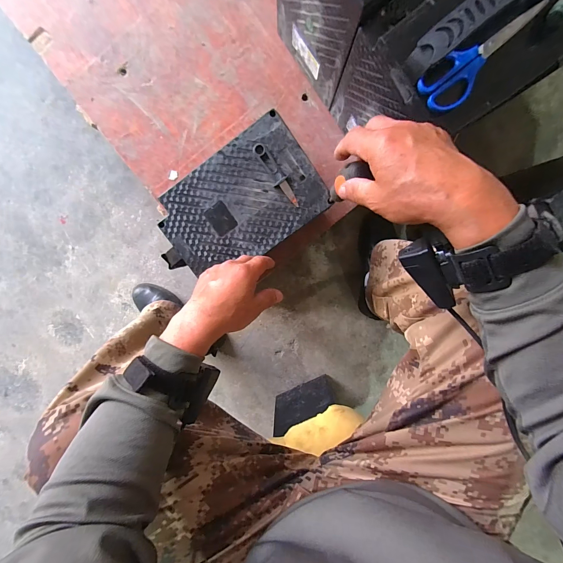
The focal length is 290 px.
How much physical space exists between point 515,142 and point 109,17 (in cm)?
93.4

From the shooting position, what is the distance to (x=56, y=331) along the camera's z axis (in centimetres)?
78.1

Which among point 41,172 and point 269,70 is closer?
point 269,70

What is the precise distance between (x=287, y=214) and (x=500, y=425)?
1.273 ft

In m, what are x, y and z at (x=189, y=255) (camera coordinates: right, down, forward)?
(-0.156, -0.043, 0.490)

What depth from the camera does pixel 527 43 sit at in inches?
13.46

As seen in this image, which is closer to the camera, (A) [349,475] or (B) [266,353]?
(A) [349,475]

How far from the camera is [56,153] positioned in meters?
0.73

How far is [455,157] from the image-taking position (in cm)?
23.3

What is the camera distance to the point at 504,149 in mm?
723

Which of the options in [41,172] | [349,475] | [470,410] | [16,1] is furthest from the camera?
[41,172]

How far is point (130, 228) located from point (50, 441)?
0.56m

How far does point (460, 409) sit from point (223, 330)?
284 mm

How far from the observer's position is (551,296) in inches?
8.29

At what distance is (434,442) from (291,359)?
47.1 cm

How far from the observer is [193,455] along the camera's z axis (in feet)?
1.18

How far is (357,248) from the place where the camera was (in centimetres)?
73.7

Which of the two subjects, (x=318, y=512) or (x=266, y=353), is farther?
(x=266, y=353)

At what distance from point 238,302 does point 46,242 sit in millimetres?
714

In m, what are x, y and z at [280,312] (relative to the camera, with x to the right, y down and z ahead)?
(-0.002, 0.084, 0.768)

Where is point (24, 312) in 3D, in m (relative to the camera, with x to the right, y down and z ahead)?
(-0.700, 0.088, 0.783)

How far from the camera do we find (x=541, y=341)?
21.5cm

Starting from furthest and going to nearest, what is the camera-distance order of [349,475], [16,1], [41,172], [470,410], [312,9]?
1. [41,172]
2. [16,1]
3. [312,9]
4. [349,475]
5. [470,410]
